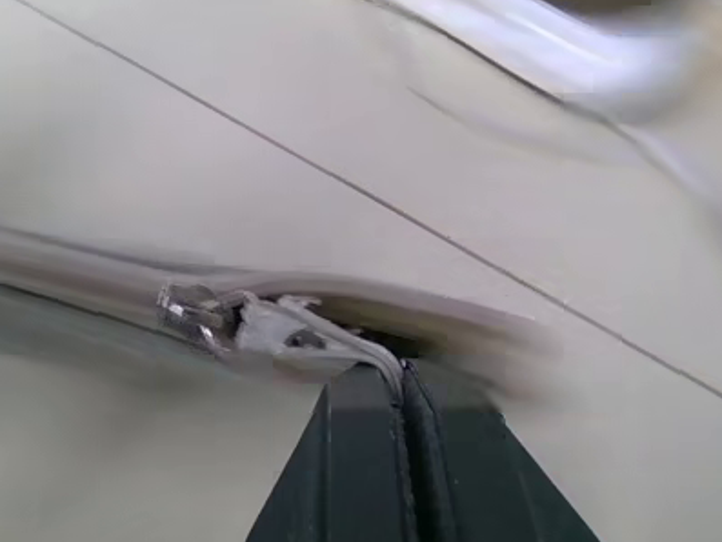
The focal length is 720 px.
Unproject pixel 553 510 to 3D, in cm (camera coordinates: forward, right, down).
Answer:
(6.6, 1.8, 2.2)

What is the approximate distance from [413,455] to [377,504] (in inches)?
0.45

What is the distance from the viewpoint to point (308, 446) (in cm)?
7.3

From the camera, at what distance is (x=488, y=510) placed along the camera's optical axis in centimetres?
6.5

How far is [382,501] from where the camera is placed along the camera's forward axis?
65 millimetres

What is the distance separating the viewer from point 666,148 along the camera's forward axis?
1.212 feet

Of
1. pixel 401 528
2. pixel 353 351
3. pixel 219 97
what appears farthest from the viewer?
pixel 219 97

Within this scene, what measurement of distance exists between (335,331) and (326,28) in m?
0.307

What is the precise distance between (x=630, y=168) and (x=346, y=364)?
29.2 cm

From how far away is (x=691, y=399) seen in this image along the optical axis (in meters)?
0.276

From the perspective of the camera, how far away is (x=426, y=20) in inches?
15.20

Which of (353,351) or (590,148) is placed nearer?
(353,351)

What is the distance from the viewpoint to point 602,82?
35.8 centimetres

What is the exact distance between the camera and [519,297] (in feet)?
0.950

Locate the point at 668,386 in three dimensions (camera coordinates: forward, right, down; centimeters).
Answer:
(27.7, 11.7, 4.4)

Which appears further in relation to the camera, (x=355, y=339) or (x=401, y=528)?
(x=355, y=339)

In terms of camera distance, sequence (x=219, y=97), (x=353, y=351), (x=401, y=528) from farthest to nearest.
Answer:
(x=219, y=97) > (x=353, y=351) > (x=401, y=528)

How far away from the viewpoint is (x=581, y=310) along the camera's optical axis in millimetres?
292

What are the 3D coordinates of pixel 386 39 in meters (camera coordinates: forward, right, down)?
(0.384, 0.013, -0.120)

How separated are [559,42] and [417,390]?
0.316 m

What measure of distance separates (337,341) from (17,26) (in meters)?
0.305
